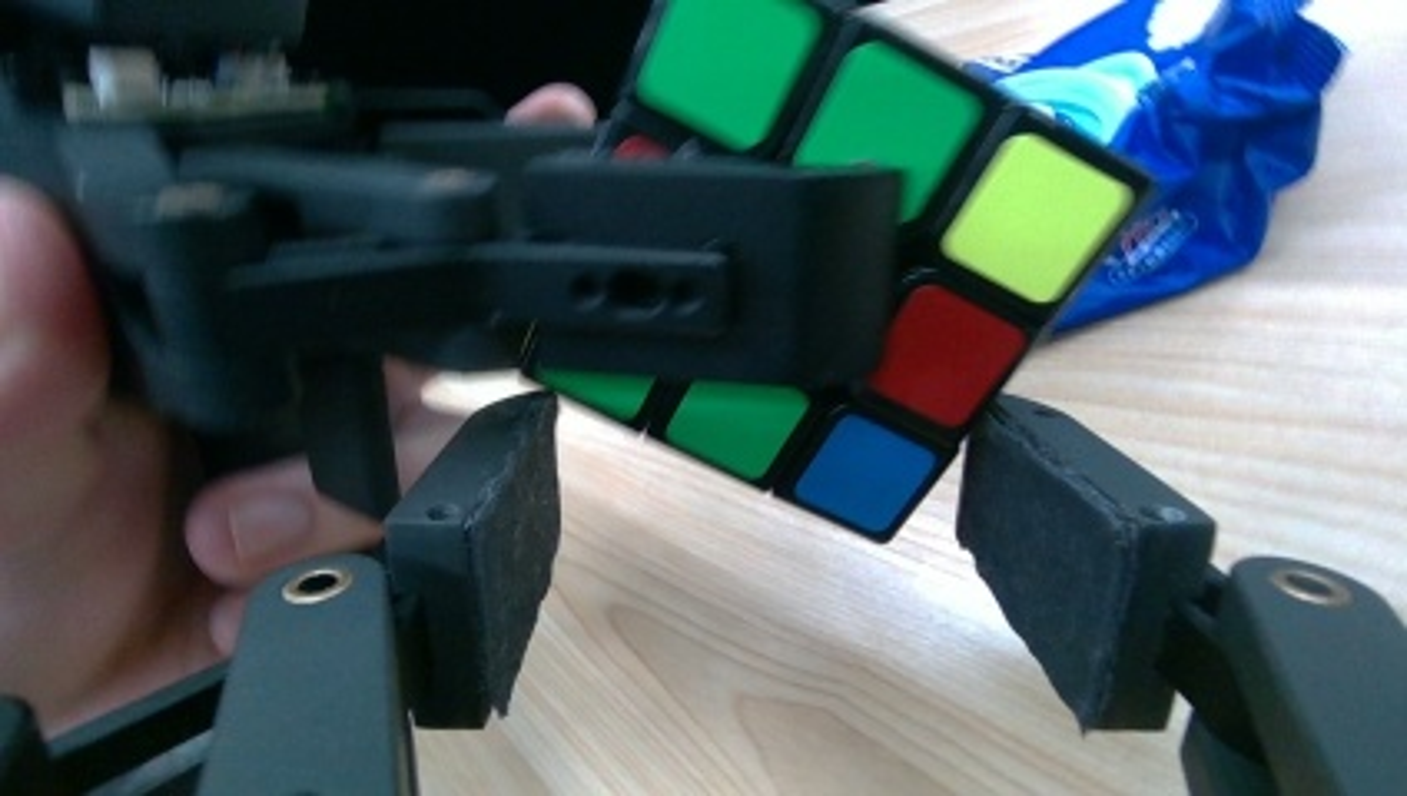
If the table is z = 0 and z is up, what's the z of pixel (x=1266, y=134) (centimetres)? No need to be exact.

4 cm.

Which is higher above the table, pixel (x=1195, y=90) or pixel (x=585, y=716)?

Pixel (x=1195, y=90).

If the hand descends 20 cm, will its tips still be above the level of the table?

No.

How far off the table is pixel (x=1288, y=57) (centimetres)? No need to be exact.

5 cm.

